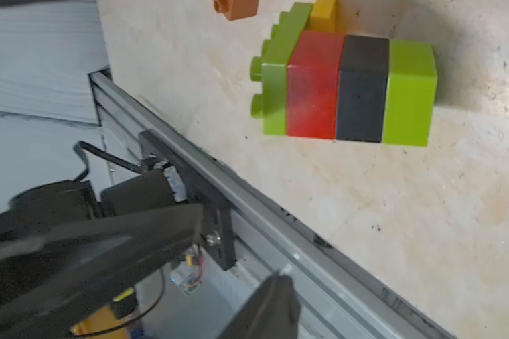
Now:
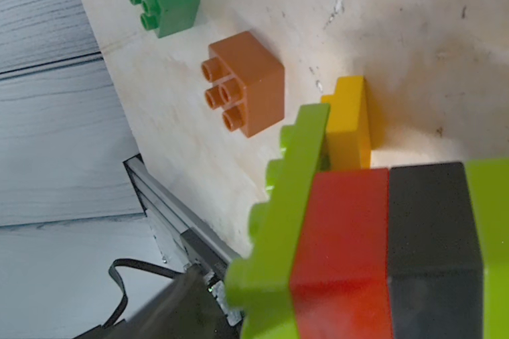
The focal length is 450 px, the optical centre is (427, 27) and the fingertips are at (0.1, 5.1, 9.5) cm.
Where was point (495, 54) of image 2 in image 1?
out of view
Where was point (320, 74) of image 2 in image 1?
out of view
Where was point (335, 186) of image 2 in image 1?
[313, 35]
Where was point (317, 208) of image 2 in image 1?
[303, 42]
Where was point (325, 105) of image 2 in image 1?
[311, 4]
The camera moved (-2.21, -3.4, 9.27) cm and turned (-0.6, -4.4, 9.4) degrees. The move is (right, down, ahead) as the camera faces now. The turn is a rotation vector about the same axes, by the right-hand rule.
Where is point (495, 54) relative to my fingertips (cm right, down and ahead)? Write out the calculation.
In image 1: out of view, so can't triangulate
Depth ≈ 11.3 cm
Right of the camera = (x - centre x) · depth / focal length = (495 - 427) · 11.3 / 450 = 1.7 cm
Down from the camera = (y - centre y) · depth / focal length = (54 - 27) · 11.3 / 450 = 0.7 cm
From the fingertips = (right, down, depth) - fingertips = (1.7, 0.7, 11.3) - (0.1, 5.1, 9.5) = (1.6, -4.4, 1.8) cm
Between the fingers? no
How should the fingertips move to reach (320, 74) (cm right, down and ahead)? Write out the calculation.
In image 1: out of view, so can't triangulate
Depth ≈ 17.5 cm
Right of the camera = (x - centre x) · depth / focal length = (320 - 427) · 17.5 / 450 = -4.2 cm
Down from the camera = (y - centre y) · depth / focal length = (74 - 27) · 17.5 / 450 = 1.8 cm
From the fingertips = (right, down, depth) - fingertips = (-4.2, 1.8, 17.5) - (0.1, 5.1, 9.5) = (-4.3, -3.3, 8.0) cm
Between the fingers? no
